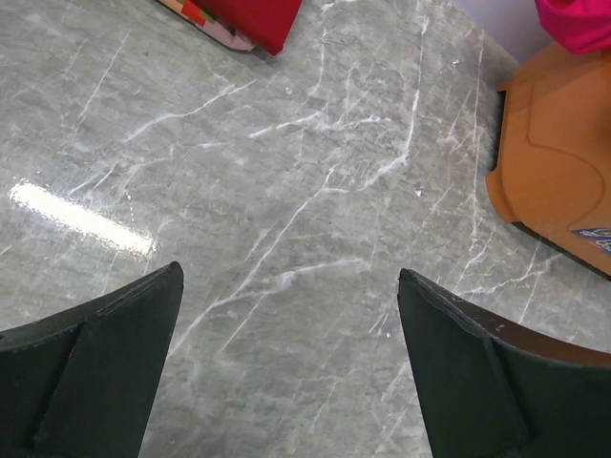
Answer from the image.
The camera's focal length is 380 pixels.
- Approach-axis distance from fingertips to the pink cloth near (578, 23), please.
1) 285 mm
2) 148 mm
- 1
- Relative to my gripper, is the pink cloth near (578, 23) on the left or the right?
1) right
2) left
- 1
